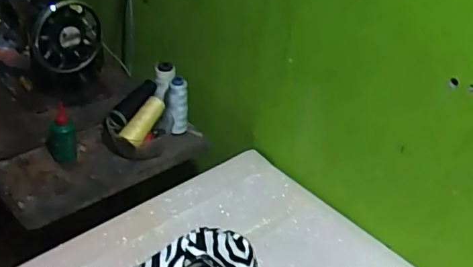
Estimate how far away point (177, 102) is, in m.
0.965
